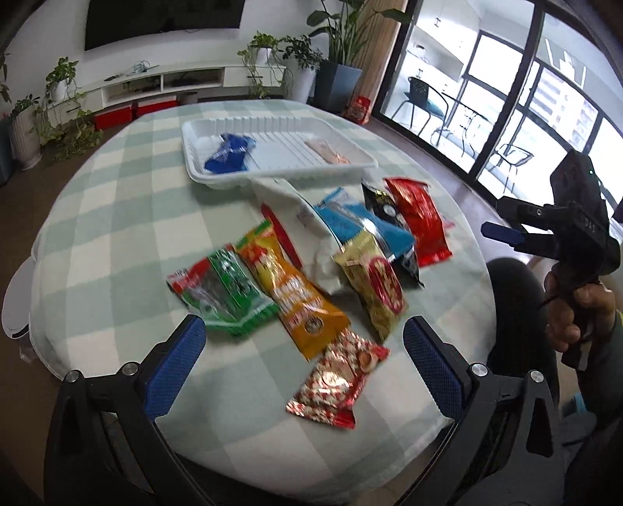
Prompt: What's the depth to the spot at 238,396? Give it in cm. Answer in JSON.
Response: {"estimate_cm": 15}

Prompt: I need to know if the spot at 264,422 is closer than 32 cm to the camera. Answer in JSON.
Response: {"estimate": true}

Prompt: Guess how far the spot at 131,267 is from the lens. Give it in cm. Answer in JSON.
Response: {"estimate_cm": 20}

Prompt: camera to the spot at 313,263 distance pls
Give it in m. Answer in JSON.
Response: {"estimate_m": 0.22}

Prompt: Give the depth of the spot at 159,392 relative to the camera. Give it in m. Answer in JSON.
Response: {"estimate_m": 0.06}

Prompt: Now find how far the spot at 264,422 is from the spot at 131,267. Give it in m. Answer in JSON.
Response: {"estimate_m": 0.19}

